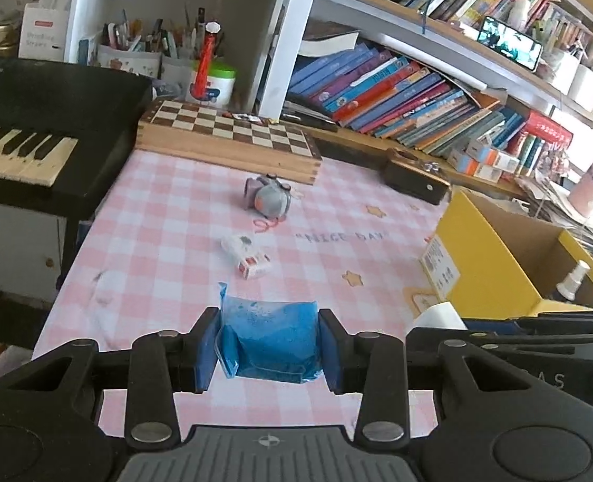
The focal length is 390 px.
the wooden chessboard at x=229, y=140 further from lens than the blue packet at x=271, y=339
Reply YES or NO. YES
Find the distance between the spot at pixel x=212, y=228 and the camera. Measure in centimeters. It's roughly 45.2 centimeters from the lens.
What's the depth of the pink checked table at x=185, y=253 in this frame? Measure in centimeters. It's about 39.9 centimeters away.
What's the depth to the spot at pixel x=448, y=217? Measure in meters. Around 0.490 meters.
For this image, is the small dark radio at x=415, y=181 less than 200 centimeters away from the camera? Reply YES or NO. YES
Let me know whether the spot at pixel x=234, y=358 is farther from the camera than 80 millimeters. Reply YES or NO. YES
